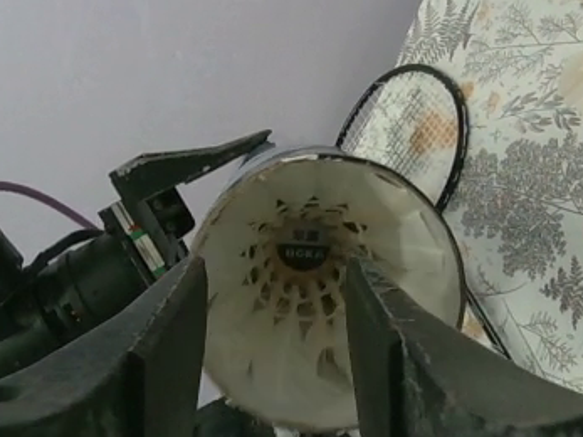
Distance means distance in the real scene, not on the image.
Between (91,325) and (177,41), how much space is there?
40.8cm

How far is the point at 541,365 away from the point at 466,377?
365 mm

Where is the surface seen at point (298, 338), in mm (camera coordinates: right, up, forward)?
(2, -32, 180)

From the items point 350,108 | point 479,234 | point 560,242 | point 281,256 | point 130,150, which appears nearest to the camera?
point 281,256

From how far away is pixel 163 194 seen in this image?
1.156 ft

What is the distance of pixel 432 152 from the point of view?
23.36 inches

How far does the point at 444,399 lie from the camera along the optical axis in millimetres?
74

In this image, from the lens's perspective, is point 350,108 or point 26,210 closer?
point 26,210

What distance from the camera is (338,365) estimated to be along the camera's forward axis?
0.18m

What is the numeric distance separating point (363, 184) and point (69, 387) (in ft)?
0.39

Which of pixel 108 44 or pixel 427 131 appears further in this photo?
pixel 108 44

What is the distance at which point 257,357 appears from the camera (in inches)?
6.93

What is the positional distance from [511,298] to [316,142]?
0.37 metres

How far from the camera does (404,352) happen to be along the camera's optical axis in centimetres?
9.2

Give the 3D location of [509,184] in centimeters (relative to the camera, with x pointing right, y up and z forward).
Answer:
(16.3, 2.6, 49.5)

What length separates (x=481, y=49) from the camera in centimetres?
58.2

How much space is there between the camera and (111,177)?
33.5 cm

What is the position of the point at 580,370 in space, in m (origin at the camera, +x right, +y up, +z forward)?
(0.168, -0.088, 0.389)

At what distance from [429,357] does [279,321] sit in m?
0.09

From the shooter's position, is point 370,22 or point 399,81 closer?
point 399,81

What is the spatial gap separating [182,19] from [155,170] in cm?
39.6

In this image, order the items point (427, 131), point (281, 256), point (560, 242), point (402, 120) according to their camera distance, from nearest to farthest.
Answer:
point (281, 256) → point (560, 242) → point (427, 131) → point (402, 120)

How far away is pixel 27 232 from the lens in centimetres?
70.3
